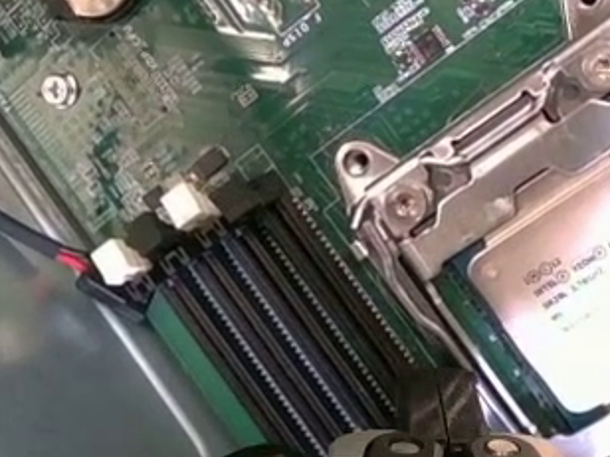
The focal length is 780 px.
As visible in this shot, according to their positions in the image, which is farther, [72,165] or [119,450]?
[72,165]

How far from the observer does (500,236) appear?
0.15 m

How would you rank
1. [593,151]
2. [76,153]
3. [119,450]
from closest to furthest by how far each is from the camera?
1. [593,151]
2. [119,450]
3. [76,153]

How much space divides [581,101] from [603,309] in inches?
1.56

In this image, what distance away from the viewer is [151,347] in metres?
0.18

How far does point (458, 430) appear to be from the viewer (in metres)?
0.12

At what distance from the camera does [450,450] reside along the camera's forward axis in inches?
4.67

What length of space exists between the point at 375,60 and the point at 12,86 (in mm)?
85

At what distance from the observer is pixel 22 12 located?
0.584ft

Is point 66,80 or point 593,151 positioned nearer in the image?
point 593,151

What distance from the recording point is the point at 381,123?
0.16 m

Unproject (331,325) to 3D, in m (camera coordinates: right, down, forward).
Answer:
(0.006, 0.021, 0.170)

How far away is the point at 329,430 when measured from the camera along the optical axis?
0.17 metres

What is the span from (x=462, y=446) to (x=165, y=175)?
0.09 meters

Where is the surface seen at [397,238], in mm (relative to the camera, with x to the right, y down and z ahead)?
(19, 2, 157)

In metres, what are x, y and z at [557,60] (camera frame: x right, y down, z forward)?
(0.047, -0.031, 0.140)

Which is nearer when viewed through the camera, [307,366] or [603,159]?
[603,159]

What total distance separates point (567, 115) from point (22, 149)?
0.399ft

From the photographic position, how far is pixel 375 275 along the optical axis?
0.537 ft

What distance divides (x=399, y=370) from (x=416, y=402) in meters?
0.03

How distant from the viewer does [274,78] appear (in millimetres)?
163

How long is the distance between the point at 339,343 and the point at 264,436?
2.9 cm

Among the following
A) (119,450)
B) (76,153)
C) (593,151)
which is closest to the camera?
(593,151)
